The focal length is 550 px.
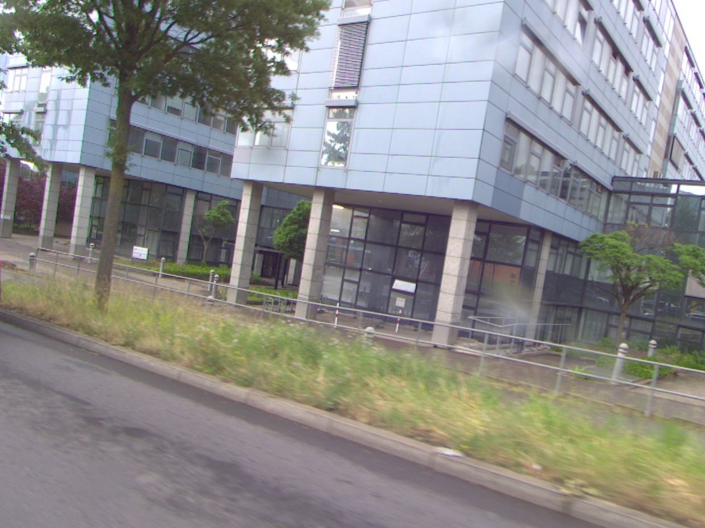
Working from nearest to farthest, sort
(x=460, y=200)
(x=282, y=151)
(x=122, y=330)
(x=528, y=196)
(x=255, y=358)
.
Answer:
(x=255, y=358) < (x=122, y=330) < (x=460, y=200) < (x=528, y=196) < (x=282, y=151)

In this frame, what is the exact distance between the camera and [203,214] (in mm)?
43652

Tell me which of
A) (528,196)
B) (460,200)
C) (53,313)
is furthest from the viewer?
(528,196)

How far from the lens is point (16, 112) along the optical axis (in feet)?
152

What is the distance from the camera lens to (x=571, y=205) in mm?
26358

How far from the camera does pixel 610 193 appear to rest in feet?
101

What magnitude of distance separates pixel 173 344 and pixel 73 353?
137 centimetres

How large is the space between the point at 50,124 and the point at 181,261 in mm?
12368

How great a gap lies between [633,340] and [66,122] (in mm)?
39279

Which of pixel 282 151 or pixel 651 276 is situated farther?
pixel 282 151

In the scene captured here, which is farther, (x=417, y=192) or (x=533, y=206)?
(x=533, y=206)

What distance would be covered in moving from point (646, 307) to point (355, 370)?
90.8ft

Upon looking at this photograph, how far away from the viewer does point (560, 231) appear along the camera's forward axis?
1017 inches

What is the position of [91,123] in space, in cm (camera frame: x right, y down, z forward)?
(-1694, -886, 3969)

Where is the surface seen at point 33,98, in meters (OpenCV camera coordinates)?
(-23.09, -11.62, 44.94)

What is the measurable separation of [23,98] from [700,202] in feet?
156

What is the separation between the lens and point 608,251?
66.3 feet

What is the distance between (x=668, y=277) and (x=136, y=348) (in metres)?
18.9

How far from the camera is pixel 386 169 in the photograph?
22.1m

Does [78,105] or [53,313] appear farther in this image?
[78,105]

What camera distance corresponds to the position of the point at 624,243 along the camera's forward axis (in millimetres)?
20290

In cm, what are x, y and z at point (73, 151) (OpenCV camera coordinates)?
(-1831, -715, 4017)

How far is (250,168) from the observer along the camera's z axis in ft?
90.9
